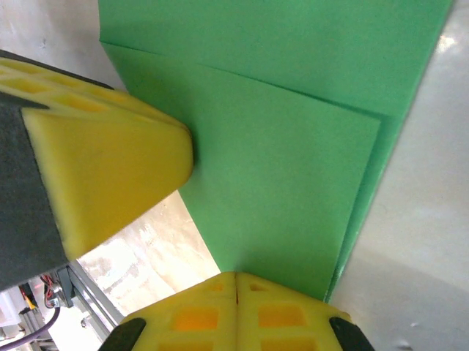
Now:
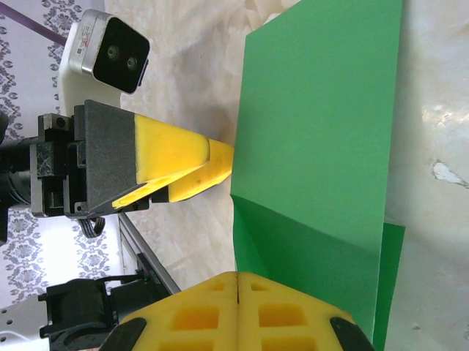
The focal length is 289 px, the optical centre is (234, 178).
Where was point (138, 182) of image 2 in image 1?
moved
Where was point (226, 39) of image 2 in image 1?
out of view
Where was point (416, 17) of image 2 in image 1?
out of view
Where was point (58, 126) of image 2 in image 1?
moved
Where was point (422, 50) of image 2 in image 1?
out of view
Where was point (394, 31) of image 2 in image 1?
out of view
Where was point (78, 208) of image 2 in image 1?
moved
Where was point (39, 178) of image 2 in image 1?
out of view
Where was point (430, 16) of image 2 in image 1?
out of view
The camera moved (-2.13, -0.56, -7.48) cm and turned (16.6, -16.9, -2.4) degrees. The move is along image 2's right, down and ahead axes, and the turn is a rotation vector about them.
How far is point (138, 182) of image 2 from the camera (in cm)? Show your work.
Same point in image 1: it moved, so can't triangulate
Depth by eye ~ 14.0 cm
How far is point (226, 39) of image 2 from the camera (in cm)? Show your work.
Same point in image 1: out of view, so can't triangulate
Depth by eye ~ 19.9 cm
